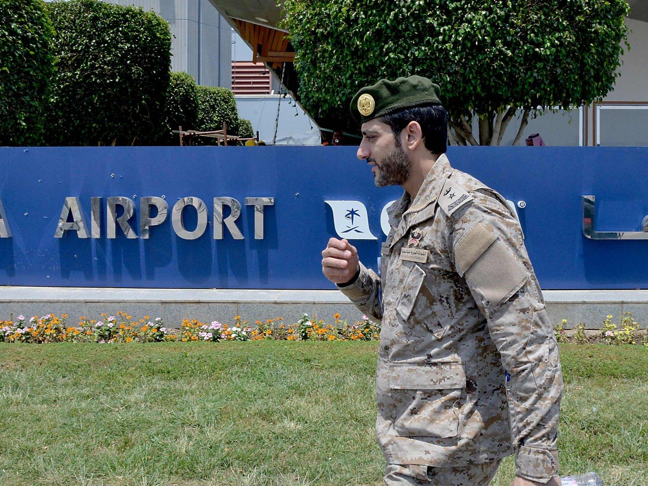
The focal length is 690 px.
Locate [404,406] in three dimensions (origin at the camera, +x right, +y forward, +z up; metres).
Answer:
(0.22, 1.92, -0.46)

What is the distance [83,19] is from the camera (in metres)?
14.1

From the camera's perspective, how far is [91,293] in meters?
7.24

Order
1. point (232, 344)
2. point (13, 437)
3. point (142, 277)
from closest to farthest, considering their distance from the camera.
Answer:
point (13, 437) → point (232, 344) → point (142, 277)

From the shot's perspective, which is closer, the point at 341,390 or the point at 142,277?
the point at 341,390

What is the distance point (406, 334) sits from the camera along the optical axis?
1915 millimetres

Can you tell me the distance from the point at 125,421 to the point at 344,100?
5.80m

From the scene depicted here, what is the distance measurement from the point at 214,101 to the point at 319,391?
21.0m

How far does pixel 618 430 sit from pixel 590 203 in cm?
382

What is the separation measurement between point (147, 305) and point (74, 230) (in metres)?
1.51

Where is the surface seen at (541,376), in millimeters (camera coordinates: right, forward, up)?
(524, 1674, -322)

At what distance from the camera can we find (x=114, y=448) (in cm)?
377

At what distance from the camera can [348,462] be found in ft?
12.0

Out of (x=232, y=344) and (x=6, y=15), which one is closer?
(x=232, y=344)

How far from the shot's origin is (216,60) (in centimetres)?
3846

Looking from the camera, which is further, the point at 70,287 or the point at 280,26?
the point at 280,26

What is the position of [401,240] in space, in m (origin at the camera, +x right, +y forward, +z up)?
(0.22, 1.99, 0.01)

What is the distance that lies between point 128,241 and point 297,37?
3.67 meters

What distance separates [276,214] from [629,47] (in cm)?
533

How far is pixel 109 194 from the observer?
24.8 ft

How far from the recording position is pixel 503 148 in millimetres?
7434

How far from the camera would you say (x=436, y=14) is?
8021 millimetres

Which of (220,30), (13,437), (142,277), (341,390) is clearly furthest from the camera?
(220,30)
